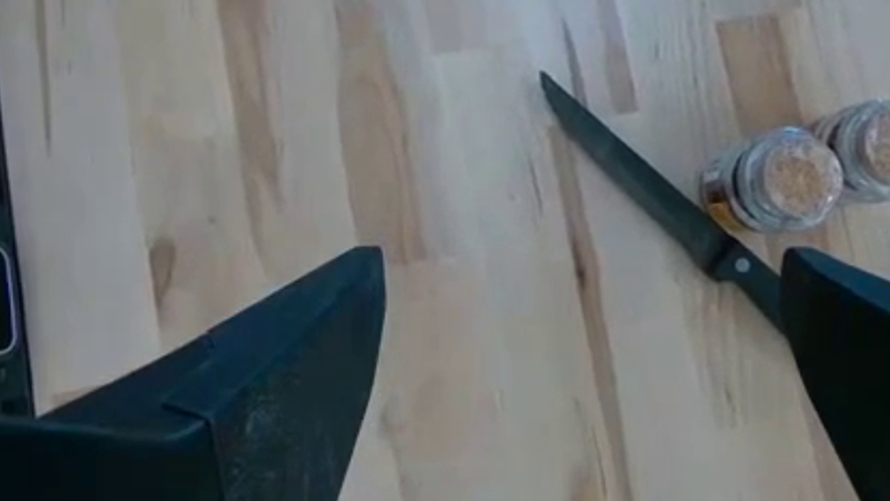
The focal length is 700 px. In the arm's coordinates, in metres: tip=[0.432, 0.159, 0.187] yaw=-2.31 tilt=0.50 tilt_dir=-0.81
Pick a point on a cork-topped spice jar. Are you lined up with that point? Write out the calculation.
Cork-topped spice jar: at (880, 133)
Going straight down, the gripper lands at: (526, 262)
Offset right in the picture: about 0.129 m
Offset up in the picture: about 0.047 m
Picture right, in the arm's axes = (cos(yaw), sin(yaw)) = (cos(-2.31), sin(-2.31)) = (-0.674, -0.739)
Picture up, in the arm's axes = (-sin(yaw), cos(yaw)) = (0.739, -0.674)
Move = offset right * picture right + offset up * picture up = 0.129 * (-0.674, -0.739) + 0.047 * (0.739, -0.674) = (-0.052, -0.127) m
Goal = tip + move = (0.432, 0.159) + (-0.052, -0.127) = (0.380, 0.032) m
Length of the move = sqrt((-0.052)^2 + (-0.127)^2) = 0.137 m
Lined up (within 0.02 m)? 0.137 >= 0.02, so no
